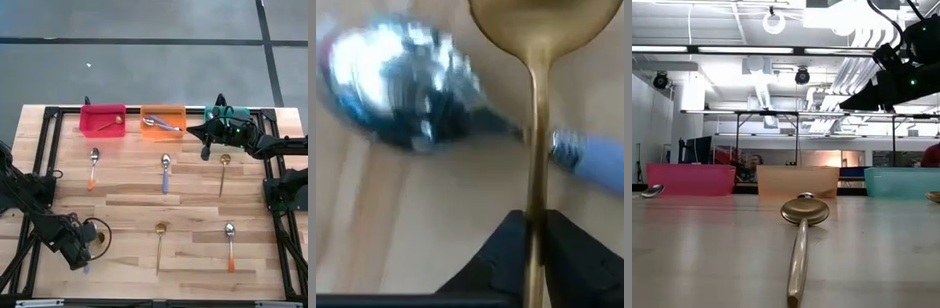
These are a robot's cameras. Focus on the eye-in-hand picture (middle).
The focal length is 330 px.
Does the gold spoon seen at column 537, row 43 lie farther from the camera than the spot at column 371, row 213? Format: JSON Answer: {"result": false}
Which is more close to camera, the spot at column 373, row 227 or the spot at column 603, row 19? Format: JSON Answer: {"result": "spot at column 603, row 19"}
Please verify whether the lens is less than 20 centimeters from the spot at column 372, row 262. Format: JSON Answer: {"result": true}
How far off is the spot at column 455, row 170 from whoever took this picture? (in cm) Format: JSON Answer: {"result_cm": 10.4}
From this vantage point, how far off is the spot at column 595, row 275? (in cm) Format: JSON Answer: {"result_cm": 6.1}
